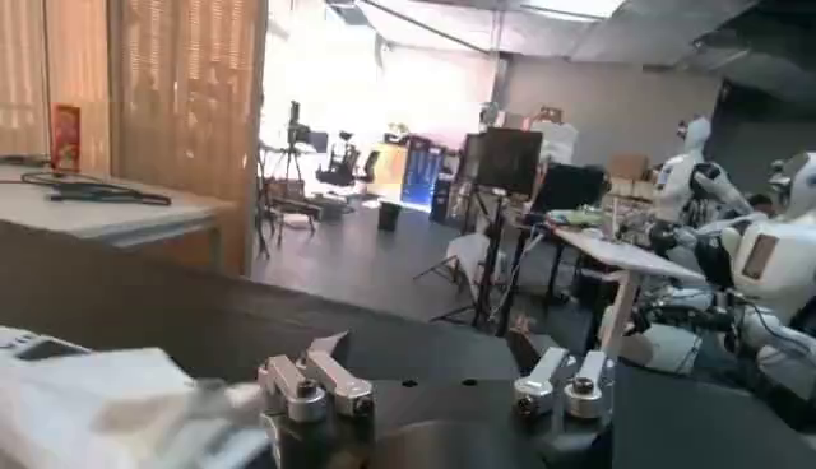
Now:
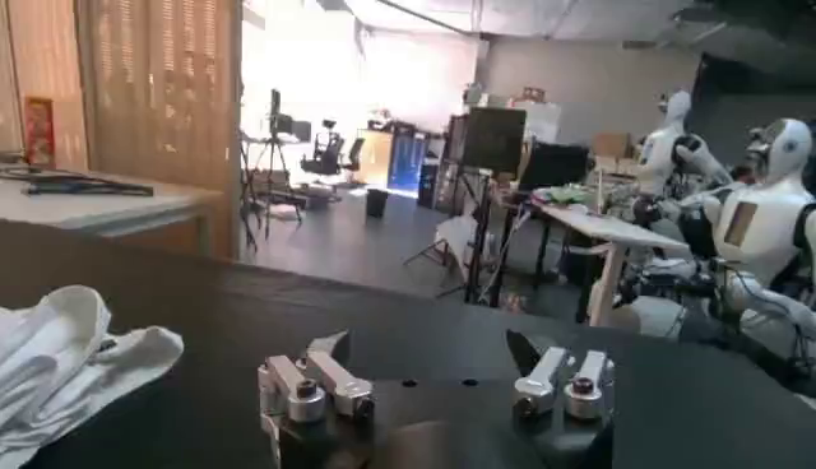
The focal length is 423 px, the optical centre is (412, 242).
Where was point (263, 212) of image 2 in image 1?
[277, 220]
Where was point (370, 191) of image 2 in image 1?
[383, 204]
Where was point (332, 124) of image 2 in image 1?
[348, 136]
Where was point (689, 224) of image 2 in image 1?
[705, 254]
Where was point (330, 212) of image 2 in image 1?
[343, 223]
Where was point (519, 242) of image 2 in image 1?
[531, 262]
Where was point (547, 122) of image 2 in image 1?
[563, 143]
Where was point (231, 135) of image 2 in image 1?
[249, 145]
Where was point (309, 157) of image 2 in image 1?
[324, 167]
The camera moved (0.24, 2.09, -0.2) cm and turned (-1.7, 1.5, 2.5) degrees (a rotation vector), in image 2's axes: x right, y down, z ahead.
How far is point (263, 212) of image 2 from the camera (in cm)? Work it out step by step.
Match in image 1: (277, 220)
Lens distortion: small
Corrected for the turn = (277, 220) rotated by (1.7, -1.5, -2.5) degrees = (263, 213)
Shift in y = 213 - 212 = 1 px, too small to triangulate
Estimated depth: about 435.3 cm
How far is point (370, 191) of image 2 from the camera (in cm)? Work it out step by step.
Match in image 1: (383, 204)
Lens distortion: small
Corrected for the turn = (383, 204) rotated by (1.7, -1.5, -2.5) degrees = (370, 193)
Shift in y = 193 - 191 = 2 px, too small to triangulate
Estimated depth: about 542.1 cm
